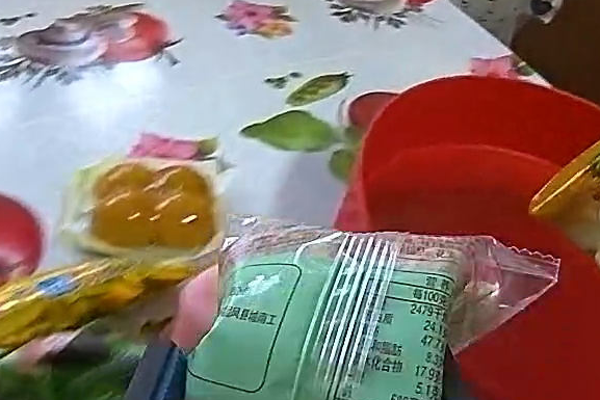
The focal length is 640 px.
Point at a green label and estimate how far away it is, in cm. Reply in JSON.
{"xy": [321, 341], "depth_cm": 10.3}
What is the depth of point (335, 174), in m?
0.328
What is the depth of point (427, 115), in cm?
32.1
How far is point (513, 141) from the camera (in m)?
0.352
